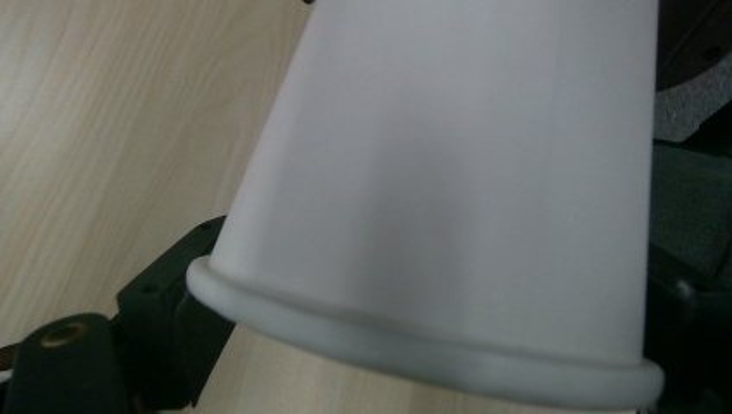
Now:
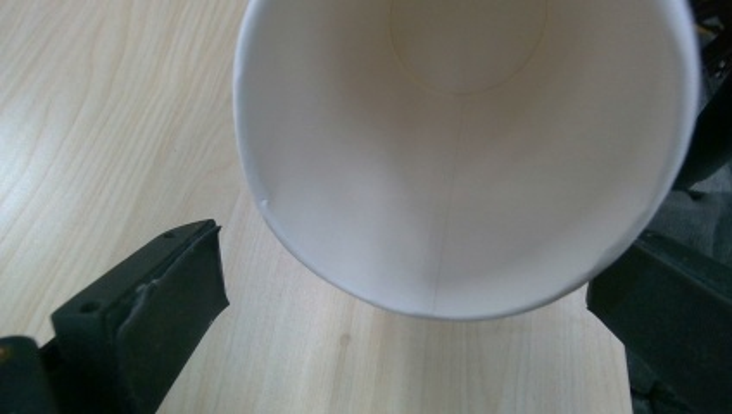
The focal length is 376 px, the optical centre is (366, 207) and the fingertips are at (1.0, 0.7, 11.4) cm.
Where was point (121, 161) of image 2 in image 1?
[113, 90]
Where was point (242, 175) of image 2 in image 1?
[243, 114]
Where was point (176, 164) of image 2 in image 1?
[172, 98]
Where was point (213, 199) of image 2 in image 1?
[210, 139]
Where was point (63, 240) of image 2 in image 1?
[53, 174]
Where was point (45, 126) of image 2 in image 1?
[29, 45]
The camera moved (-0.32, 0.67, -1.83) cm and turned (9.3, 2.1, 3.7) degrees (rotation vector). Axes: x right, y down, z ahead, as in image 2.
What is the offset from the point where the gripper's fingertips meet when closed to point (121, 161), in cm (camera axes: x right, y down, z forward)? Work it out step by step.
Same point in image 1: (113, 90)
Lens distortion: small
Without the rotation = (113, 90) rotated by (-9.3, -2.1, -3.7) degrees = (96, 169)
Shift in x = 96 - 121 = -25 px
Pixels from centre = 96 - 366 = -270 px
Depth = (focal length * move right - pixels from centre * move ahead) / shift = (376 * (-0.32) - (-270) * (-1.83)) / (-25) = (-120.32 - 494.1) / (-25) = -614.42 / (-25) = 24.6 cm
Right of the camera ~ -16.2 cm
Down from the camera ~ -3.0 cm
Offset = (right, down, depth) - fingertips = (-16.2, -3.0, 24.6) - (1.0, 0.7, 11.4) = (-17.2, -3.7, 13.2) cm
Between the fingers? no
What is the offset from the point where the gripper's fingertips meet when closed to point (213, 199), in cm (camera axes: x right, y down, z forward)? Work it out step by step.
Same point in image 1: (210, 139)
Lens distortion: small
Without the rotation = (210, 139) rotated by (-9.3, -2.1, -3.7) degrees = (194, 211)
Shift in x = 194 - 213 = -19 px
Pixels from centre = 194 - 366 = -172 px
Depth = (focal length * move right - pixels from centre * move ahead) / shift = (376 * (-0.32) - (-172) * (-1.83)) / (-19) = (-120.32 - 314.76) / (-19) = -435.08 / (-19) = 22.9 cm
Right of the camera = (x - centre x) * depth / focal length = (213 - 366) * 22.9 / 376 = -9.3 cm
Down from the camera = (y - centre y) * depth / focal length = (199 - 207) * 22.9 / 376 = -0.5 cm
Offset = (right, down, depth) - fingertips = (-9.3, -0.5, 22.9) - (1.0, 0.7, 11.4) = (-10.3, -1.2, 11.5) cm
Between the fingers? no
